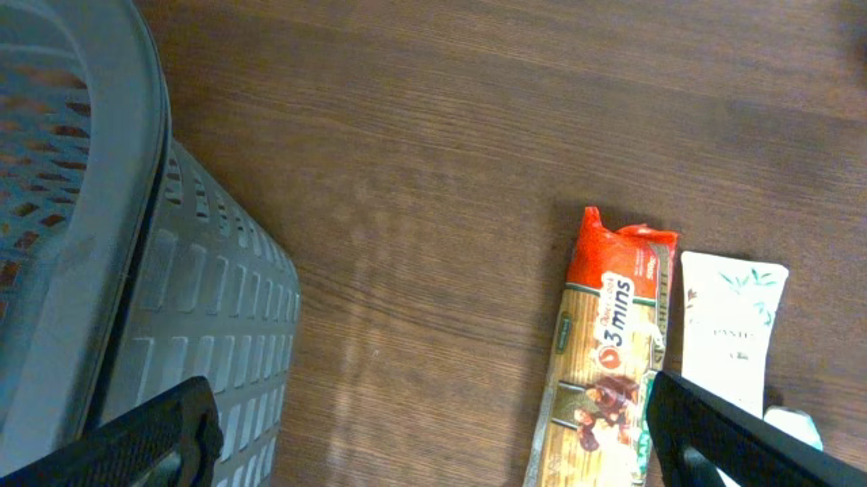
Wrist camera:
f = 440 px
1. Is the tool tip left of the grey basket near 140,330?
nope
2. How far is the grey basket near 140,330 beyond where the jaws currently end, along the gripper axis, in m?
0.046
